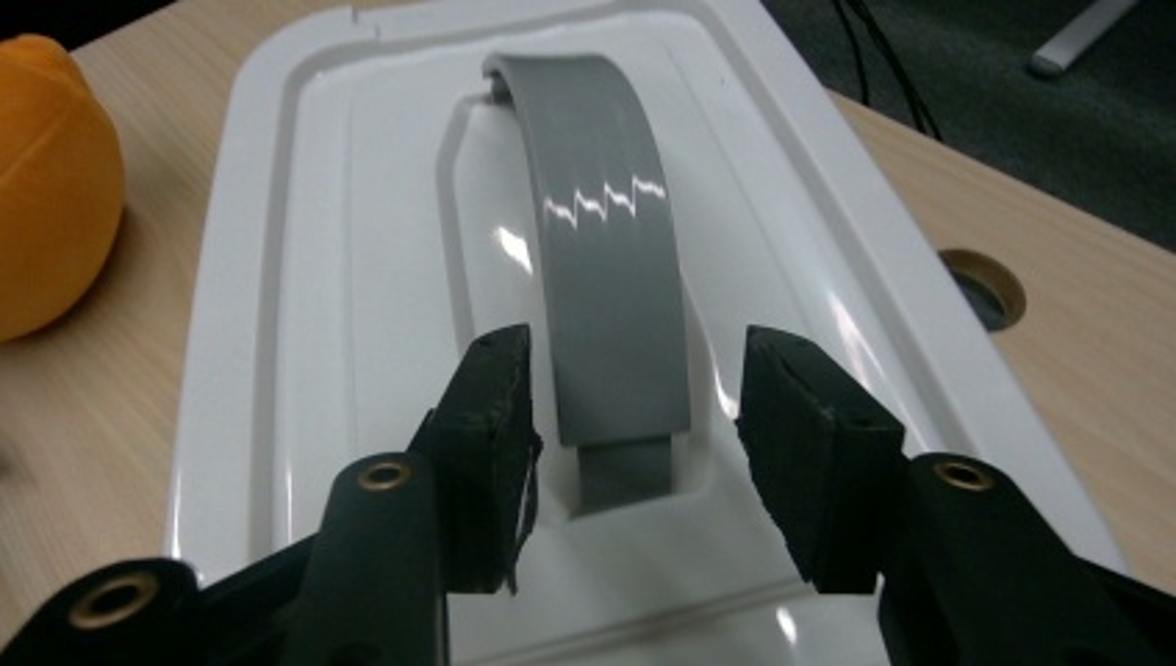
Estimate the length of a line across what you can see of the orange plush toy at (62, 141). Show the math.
Actual span: about 12.8 cm
Opposite edges: (62, 45), (62, 314)
Span in the image = 314 - 45 = 269 px
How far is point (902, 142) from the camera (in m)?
0.35
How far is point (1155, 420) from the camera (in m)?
0.26
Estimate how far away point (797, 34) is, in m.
1.42
